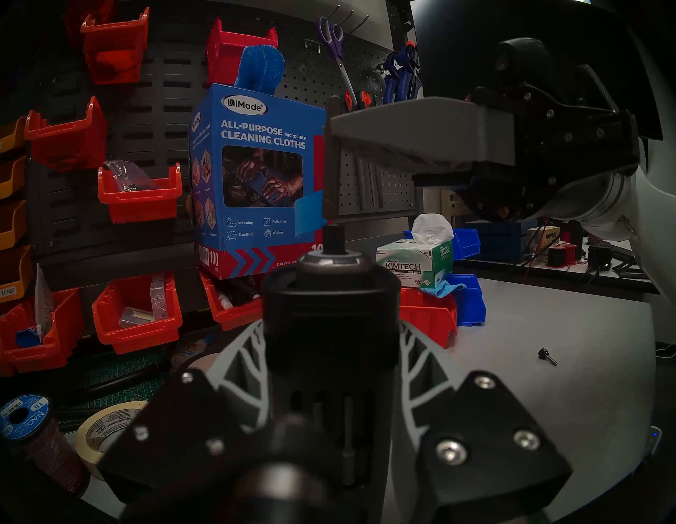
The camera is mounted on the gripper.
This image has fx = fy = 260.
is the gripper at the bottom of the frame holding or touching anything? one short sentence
It appears to be holding a black cylindrical tool or device with a metal collar on top.

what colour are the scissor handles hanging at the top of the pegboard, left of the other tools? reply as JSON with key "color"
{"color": "purple"}

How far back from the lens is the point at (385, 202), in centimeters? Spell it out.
Seventy-four centimetres

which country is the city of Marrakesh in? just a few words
Morocco

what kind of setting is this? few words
Workshop bench with wall-mounted parts bins

